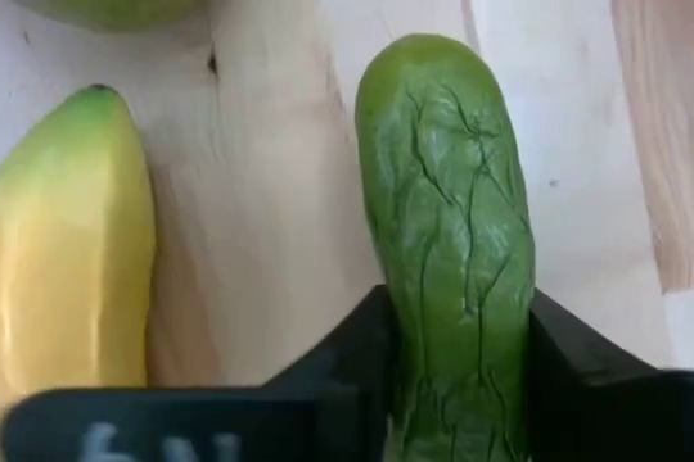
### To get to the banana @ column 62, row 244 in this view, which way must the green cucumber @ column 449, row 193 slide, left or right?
left

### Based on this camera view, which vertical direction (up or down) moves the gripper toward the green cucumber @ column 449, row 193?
up

